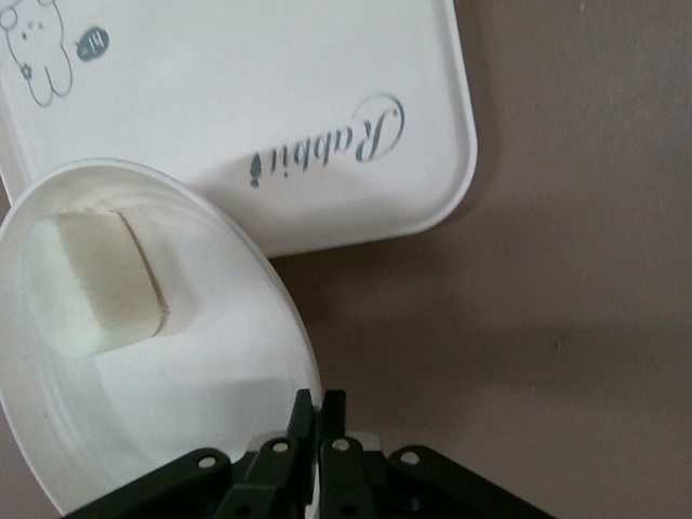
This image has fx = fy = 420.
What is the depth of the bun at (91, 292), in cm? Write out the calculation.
Real span ~ 6.1 cm
Endpoints: (61, 213), (114, 349)
Span in the image = sqrt((114 - 61)**2 + (349 - 213)**2) = 146 px
Distance = focal length * real span / span in the image = 420 * 6.1 / 146 = 17.5 cm
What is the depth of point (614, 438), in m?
0.180
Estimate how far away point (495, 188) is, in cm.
17.7
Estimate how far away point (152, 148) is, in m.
0.239
